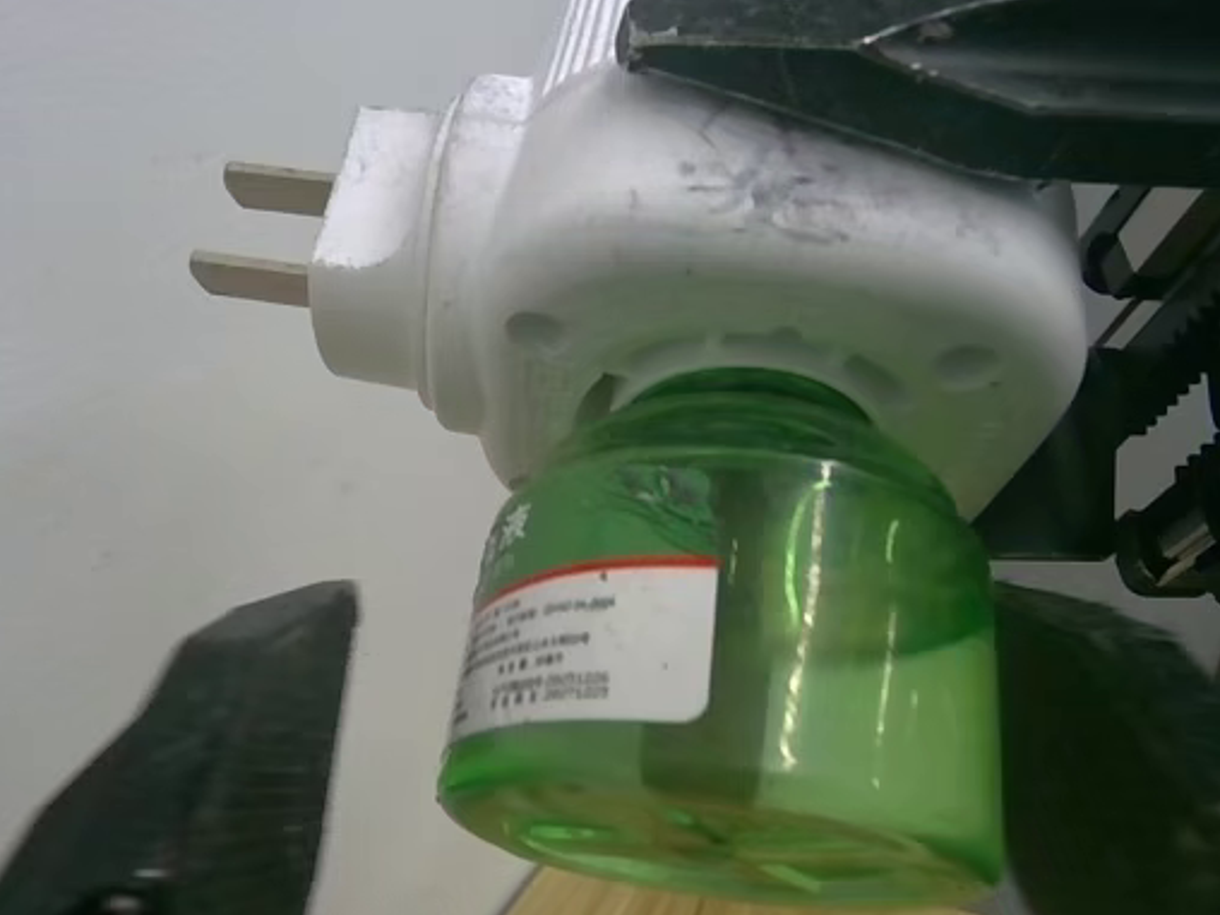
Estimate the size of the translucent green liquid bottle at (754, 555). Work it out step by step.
True size ≈ 4.7 cm
Endpoints: (712, 891), (777, 374)
Size in pixels = √((777 - 712)² + (891 - 374)²) = 521 px
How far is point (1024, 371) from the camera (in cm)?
7.7
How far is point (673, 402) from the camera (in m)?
0.077
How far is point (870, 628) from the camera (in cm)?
6.6
